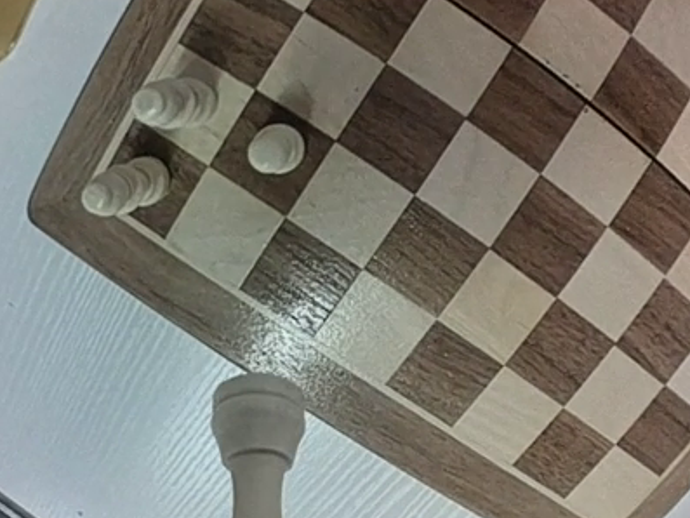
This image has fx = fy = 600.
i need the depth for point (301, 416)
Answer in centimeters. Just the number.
10.6

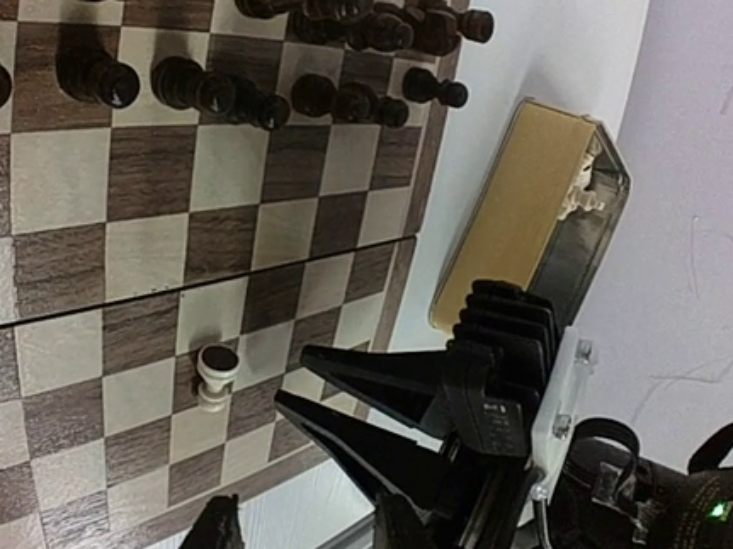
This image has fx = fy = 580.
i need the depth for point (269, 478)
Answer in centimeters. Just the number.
30.0

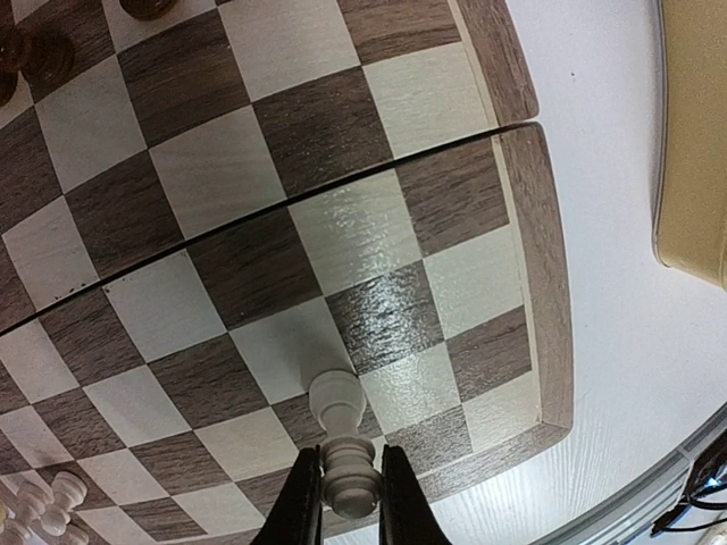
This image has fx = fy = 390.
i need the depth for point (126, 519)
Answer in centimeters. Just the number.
12.9

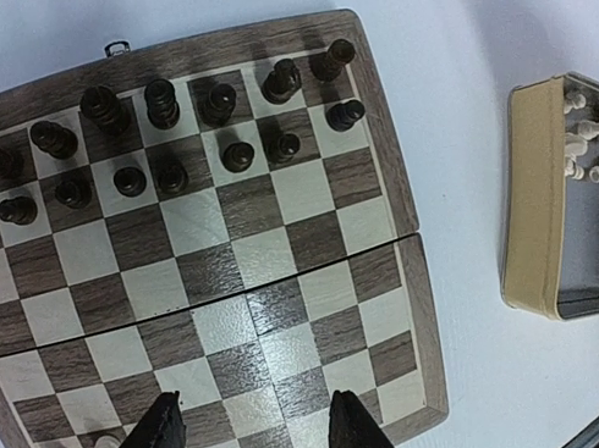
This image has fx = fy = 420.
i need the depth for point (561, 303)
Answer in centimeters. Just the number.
30.4

